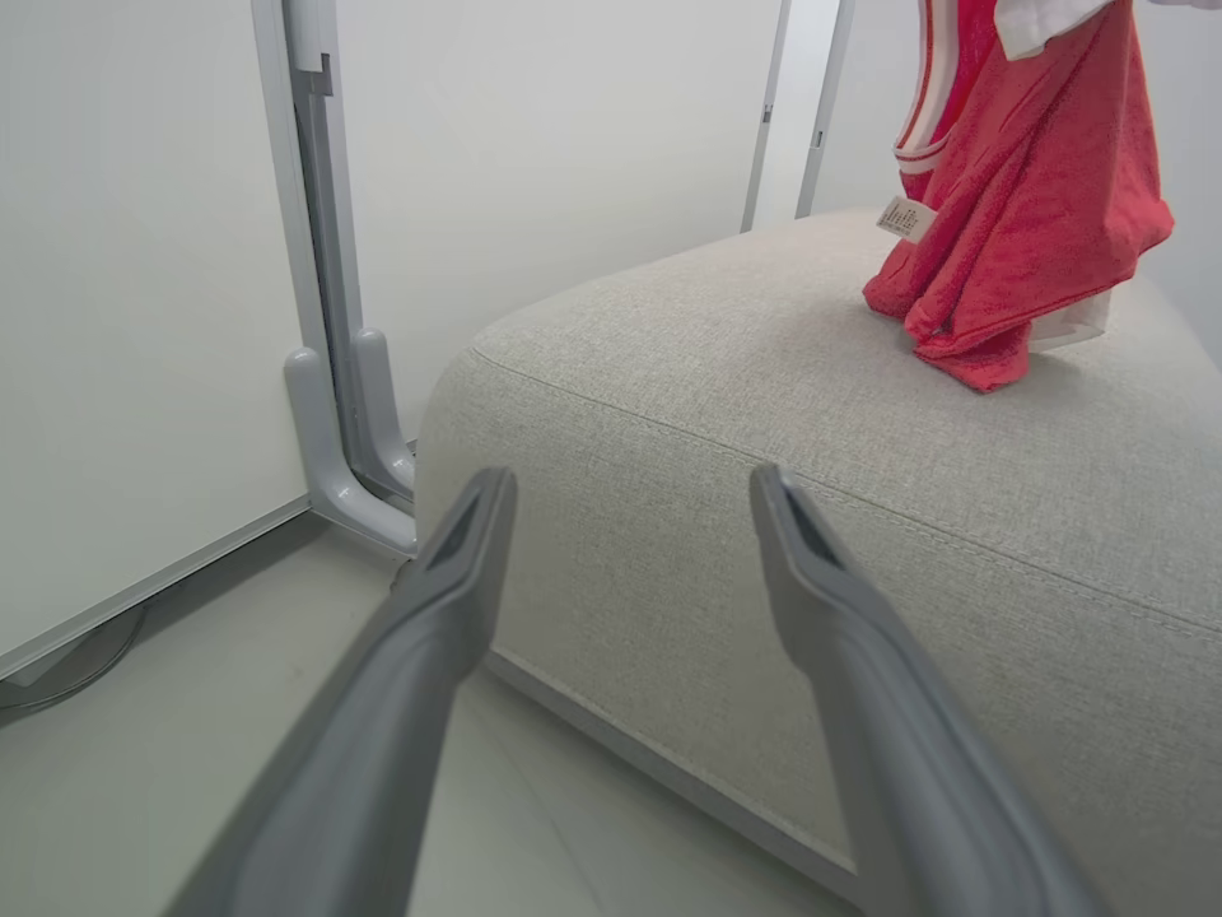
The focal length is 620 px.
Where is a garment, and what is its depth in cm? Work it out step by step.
Location: (1027, 144)
Edges: (901, 166), (1171, 218)
Size in the image = √((1171 − 901)² + (218 − 166)²) = 275 px
Physical size ≈ 15.2 cm
Distance = focal length × physical size ÷ size in the image = 620 × 15.2 ÷ 275 = 34.3 cm
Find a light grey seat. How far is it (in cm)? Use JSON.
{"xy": [1067, 513], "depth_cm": 28.3}
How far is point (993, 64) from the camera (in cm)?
34.2
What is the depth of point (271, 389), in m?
0.592
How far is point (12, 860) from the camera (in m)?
0.403
